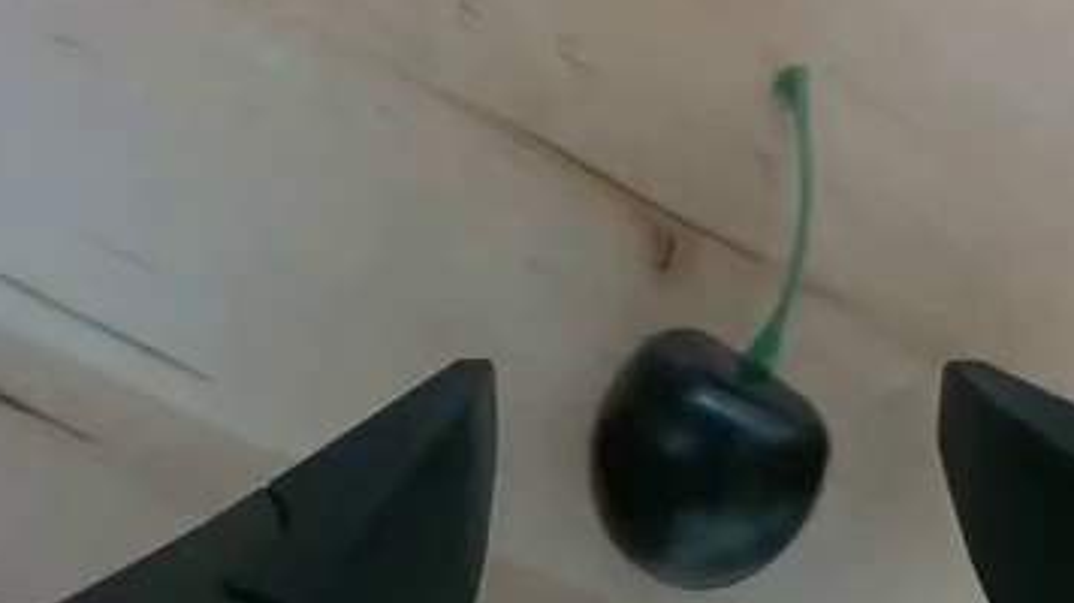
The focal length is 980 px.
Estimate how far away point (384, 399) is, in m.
0.112
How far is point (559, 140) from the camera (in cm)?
11.0
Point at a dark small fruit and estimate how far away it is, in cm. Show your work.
Location: (707, 450)
Edges: (605, 405), (797, 530)
Span in the image = sqrt((797 - 605)^2 + (530 - 405)^2) = 229 px
Actual span: about 2.3 cm
Depth = focal length * actual span / span in the image = 980 * 2.3 / 229 = 9.8 cm
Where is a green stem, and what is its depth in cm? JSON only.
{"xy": [794, 76], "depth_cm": 11.0}
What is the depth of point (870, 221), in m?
0.112
